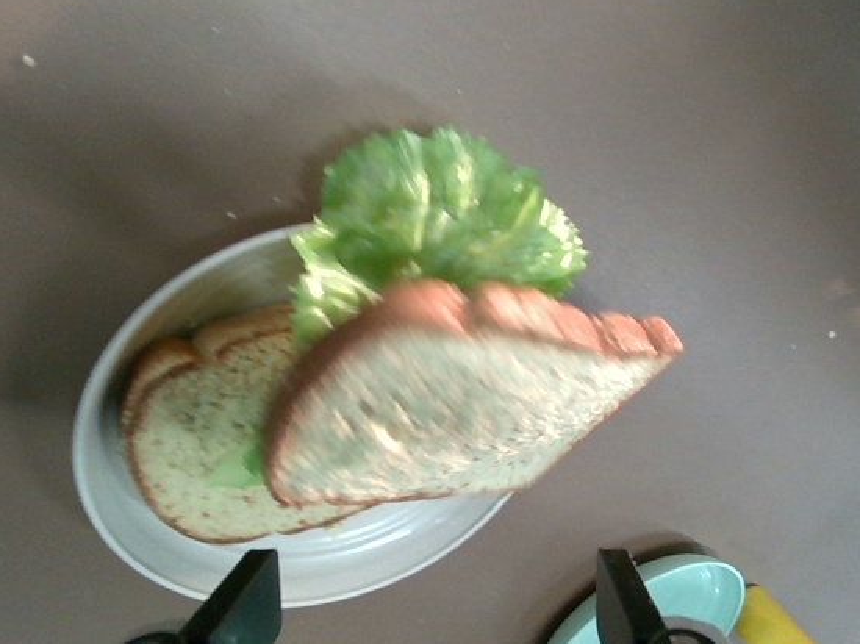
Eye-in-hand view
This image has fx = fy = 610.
(1) Distance and direction, both horizontal and vertical, from the gripper's aim to the lettuce leaf near x=415, y=205?
Solution: 1.2 cm to the left and 10.4 cm up to line up with the lettuce leaf near x=415, y=205.
(2) What advance is still needed to bring the fingertips level with the lettuce leaf near x=415, y=205?
Solution: 5.8 cm along the approach axis.
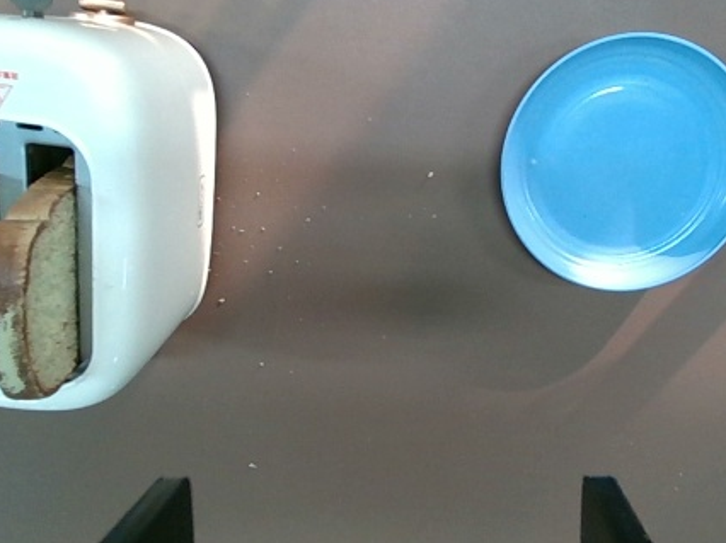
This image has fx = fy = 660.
(3) Distance and direction, both horizontal and vertical, from the gripper's aim to the blue plate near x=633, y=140?
Solution: 16.7 cm to the right and 10.9 cm up to line up with the blue plate.
(4) What advance is still needed to bring the fingertips level with the toaster?
Solution: 17.8 cm along the approach axis.
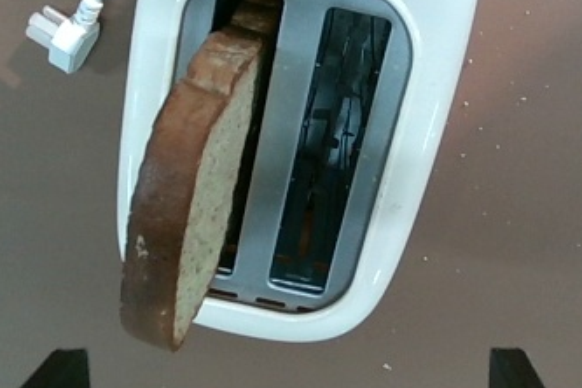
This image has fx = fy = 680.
(5) Distance and direction, both horizontal and vertical, from the gripper's aim to the slice?
Solution: 3.6 cm to the left and 2.8 cm up to line up with the slice.
(6) What advance is still needed to bring the fingertips level with the slice?
Solution: 4.6 cm along the approach axis.
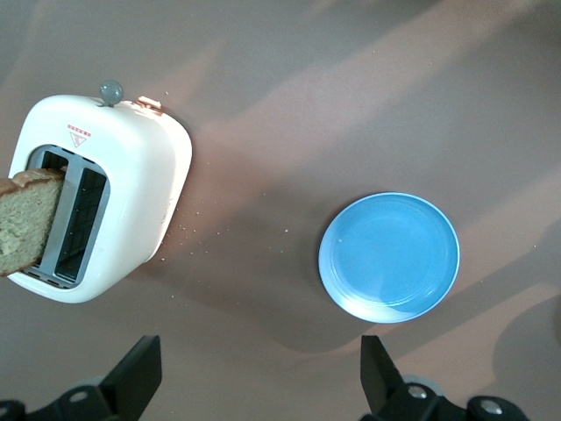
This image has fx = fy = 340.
(7) Distance and direction, both horizontal and vertical, from the gripper's aim to the toaster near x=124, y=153?
Solution: 14.6 cm to the left and 10.7 cm up to line up with the toaster.
(8) What advance is still needed to bring the fingertips level with the slice?
Solution: 16.1 cm along the approach axis.
